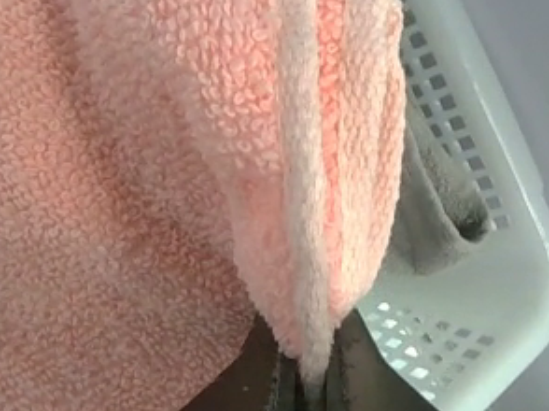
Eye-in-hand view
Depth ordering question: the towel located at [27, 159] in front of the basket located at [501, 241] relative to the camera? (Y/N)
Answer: Y
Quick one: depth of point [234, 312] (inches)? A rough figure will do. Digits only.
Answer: 7
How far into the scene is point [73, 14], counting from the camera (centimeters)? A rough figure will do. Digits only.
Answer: 16
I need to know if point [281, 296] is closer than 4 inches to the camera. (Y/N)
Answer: N
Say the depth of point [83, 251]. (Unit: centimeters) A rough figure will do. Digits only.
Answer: 18
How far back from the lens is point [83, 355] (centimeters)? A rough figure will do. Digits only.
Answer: 18
